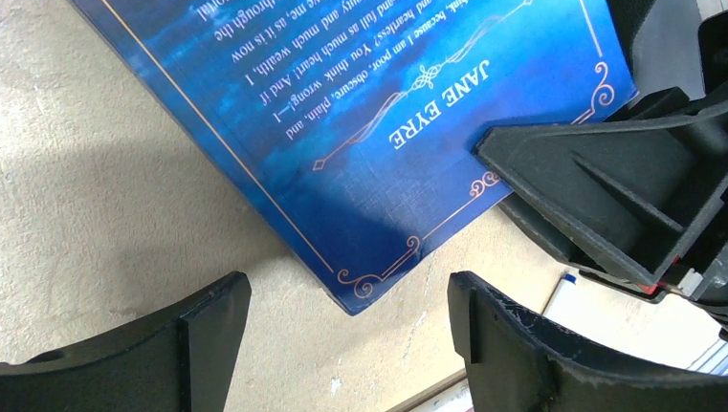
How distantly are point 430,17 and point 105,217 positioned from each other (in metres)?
0.119

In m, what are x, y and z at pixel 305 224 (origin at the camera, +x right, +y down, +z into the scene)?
(-0.019, 0.006, 0.137)

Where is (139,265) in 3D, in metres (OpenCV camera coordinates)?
(-0.073, 0.019, 0.135)

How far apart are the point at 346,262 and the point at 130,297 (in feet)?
0.237

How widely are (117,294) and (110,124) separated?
5.4 centimetres

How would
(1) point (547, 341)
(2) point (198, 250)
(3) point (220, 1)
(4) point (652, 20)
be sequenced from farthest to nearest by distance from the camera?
(4) point (652, 20)
(2) point (198, 250)
(3) point (220, 1)
(1) point (547, 341)

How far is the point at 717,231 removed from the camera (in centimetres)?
15.0

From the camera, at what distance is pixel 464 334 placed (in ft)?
0.431

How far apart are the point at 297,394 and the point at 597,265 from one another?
144 millimetres

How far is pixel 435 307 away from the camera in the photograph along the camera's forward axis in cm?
21.6

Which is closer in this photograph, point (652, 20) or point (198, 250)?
point (198, 250)

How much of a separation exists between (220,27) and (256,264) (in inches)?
3.28

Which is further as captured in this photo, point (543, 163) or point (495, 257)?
point (495, 257)

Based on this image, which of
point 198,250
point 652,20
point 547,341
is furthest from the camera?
point 652,20

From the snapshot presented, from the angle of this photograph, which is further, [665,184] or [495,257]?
[495,257]

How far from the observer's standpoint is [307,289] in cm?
17.2

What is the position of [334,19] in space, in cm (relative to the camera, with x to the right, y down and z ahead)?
(-0.9, -5.4, 12.0)

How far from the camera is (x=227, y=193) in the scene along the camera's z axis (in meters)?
0.145

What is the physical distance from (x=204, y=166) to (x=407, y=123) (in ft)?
0.228

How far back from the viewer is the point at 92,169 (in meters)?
0.122

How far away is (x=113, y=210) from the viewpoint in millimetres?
128

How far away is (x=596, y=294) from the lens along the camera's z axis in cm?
31.2

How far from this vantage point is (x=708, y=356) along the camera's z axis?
1.719ft
